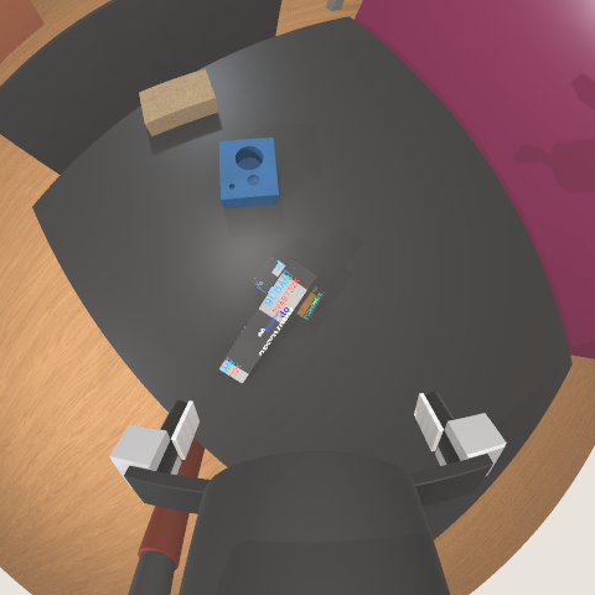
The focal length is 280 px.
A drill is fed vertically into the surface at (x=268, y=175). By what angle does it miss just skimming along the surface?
90°.
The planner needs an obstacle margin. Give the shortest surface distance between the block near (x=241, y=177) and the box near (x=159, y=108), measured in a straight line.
84 millimetres.
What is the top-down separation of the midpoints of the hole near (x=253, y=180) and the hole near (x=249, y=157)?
36 millimetres.
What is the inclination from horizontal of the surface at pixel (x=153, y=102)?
0°.
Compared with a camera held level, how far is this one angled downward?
81°.
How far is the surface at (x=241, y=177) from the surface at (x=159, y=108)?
190 millimetres.
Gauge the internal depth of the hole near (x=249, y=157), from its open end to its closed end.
36 millimetres.
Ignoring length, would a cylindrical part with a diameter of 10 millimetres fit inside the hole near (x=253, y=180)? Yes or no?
Yes.
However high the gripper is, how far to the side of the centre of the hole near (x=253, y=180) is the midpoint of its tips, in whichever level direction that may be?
210 millimetres.
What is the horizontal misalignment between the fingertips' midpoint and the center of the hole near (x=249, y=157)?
245 millimetres.
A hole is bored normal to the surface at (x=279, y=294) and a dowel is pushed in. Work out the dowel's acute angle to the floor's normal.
13°.
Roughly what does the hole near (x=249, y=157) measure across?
39 millimetres.
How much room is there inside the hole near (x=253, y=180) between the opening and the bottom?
5 millimetres.
